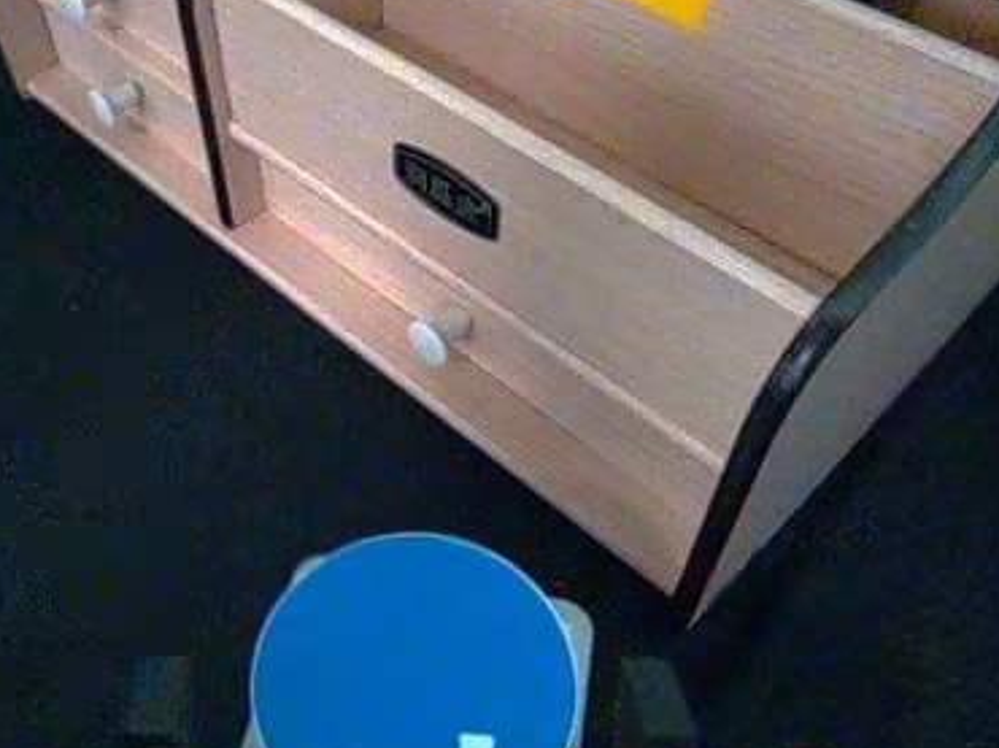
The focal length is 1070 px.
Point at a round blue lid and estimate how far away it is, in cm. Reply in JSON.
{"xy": [414, 692], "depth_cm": 16.4}
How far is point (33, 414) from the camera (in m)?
0.28
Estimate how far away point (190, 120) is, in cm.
30.4
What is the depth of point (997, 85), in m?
0.18
